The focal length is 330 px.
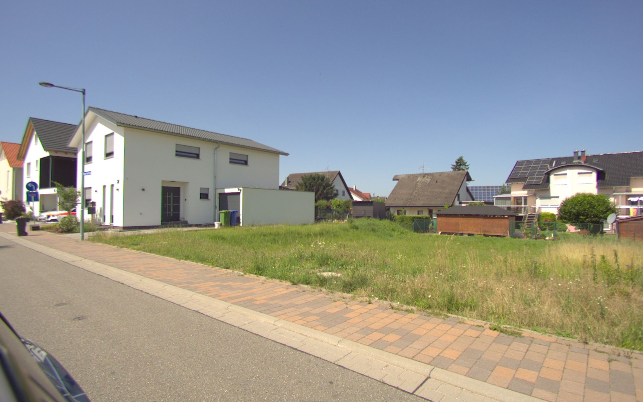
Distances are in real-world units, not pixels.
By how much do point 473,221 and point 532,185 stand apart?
20.9 metres

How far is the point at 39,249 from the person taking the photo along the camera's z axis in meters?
12.3

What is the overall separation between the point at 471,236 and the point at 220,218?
943 inches

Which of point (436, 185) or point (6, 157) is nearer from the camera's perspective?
point (6, 157)

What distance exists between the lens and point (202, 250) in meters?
11.5

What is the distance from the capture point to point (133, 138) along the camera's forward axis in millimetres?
19034

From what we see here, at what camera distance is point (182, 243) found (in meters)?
13.1

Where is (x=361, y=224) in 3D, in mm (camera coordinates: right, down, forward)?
(3827, 2041, 28511)

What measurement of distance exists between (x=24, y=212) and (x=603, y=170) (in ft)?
213

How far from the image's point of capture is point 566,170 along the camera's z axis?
42.7 m

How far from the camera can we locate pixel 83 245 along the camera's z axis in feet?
43.3

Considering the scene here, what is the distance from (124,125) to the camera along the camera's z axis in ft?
59.8

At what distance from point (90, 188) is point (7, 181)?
28687 mm

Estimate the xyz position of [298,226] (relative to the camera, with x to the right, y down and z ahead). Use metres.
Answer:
(-1.34, 1.95, 24.94)

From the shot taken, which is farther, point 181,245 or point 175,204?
point 175,204

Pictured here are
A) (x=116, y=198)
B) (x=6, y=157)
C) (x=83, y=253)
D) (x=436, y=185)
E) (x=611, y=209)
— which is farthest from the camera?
(x=436, y=185)

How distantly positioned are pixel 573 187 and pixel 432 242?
2784cm

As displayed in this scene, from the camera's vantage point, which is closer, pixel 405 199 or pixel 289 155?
pixel 289 155

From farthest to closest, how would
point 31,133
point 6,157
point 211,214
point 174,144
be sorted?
point 6,157
point 31,133
point 211,214
point 174,144

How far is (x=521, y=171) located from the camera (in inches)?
1938

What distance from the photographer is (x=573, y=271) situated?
913 centimetres

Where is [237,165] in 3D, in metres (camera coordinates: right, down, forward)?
(-5.78, -2.40, 24.44)

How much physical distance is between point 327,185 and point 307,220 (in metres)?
32.5
